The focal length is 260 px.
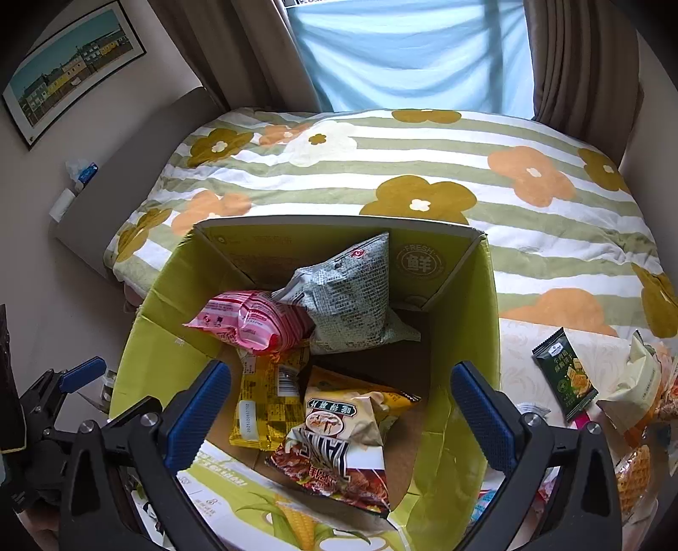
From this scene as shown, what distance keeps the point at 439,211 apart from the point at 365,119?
22.14 inches

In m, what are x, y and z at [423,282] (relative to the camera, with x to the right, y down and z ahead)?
(0.080, -0.007, 0.240)

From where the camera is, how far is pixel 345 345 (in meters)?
0.219

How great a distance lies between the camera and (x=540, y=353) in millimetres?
214

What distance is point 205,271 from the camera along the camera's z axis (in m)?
0.291

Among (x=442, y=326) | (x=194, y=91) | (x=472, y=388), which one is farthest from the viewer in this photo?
(x=194, y=91)

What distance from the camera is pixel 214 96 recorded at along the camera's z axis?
3.288 ft

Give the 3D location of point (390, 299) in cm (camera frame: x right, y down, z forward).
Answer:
(5.6, 1.0, 28.0)

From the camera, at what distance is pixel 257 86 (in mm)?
1051

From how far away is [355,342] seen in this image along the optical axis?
0.214 meters

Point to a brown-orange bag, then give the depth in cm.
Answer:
(343,428), 17.9 cm

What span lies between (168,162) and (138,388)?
1.148m

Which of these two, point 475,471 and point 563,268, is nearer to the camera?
point 475,471

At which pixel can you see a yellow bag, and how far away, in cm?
(263, 403), 23.3 cm

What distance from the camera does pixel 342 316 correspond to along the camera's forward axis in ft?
0.658

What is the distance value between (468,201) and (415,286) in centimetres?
46.5

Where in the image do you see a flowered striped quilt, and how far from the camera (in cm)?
(403, 170), 68.0 cm

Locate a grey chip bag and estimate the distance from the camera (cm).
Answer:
(352, 297), 19.9 cm

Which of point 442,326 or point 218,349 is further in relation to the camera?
point 218,349

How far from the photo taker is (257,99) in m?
1.117

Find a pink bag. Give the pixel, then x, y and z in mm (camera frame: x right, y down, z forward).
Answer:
(250, 318), at (-81, 26, 227)

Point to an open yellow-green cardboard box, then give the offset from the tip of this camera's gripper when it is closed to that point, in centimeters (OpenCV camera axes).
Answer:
(462,331), offset (9.5, -0.4, 5.6)

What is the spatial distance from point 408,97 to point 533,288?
1.133 meters
